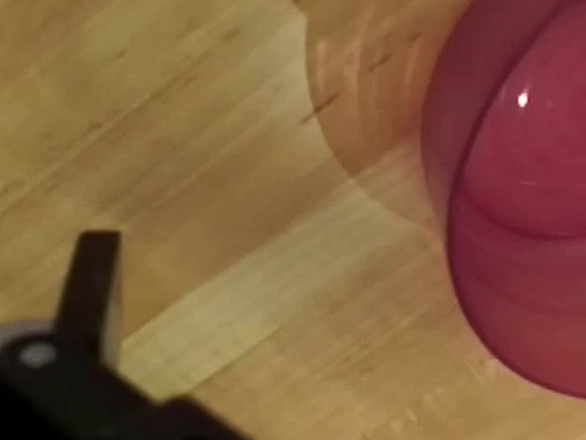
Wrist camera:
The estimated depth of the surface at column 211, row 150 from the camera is 22.4 cm.
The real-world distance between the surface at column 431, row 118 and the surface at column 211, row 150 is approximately 5.6 cm.
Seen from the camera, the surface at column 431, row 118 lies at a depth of 22.6 cm.
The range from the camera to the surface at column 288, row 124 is 22.7 cm.
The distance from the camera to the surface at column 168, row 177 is 22.5 cm.
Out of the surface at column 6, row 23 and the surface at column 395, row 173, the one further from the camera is the surface at column 395, row 173.
